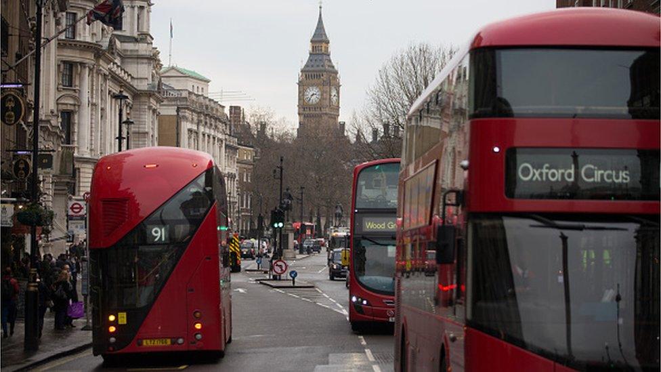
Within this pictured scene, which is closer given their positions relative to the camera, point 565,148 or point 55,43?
point 565,148

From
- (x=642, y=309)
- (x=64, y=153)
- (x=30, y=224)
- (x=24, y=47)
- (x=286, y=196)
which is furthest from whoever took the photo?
(x=286, y=196)

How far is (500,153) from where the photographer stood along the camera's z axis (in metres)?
10.7

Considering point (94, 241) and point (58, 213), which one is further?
point (58, 213)

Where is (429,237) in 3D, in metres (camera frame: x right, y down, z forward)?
(0.98, 0.51, 13.70)

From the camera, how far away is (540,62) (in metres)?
11.0

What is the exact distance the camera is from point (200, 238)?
21.5 m

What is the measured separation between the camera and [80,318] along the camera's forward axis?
126ft

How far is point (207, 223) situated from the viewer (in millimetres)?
21578

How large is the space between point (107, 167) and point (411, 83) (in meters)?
53.7

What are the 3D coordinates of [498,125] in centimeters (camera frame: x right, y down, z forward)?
(130, -47, 1075)

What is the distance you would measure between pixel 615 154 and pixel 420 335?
4714 millimetres

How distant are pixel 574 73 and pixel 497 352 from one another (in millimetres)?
2266

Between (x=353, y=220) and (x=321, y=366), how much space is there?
856cm

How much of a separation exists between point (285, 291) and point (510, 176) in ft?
159

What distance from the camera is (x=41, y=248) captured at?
6288 centimetres

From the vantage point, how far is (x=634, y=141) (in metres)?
10.6

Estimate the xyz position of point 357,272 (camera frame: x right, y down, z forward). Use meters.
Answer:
(0.59, 1.88, 30.14)

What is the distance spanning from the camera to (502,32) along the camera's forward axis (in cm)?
1109

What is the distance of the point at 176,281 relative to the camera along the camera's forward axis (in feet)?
70.3

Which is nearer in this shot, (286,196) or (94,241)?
(94,241)

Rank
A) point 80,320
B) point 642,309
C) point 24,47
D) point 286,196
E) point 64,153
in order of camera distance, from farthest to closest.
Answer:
point 286,196, point 64,153, point 24,47, point 80,320, point 642,309

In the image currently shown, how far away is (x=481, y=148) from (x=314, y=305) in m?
35.2
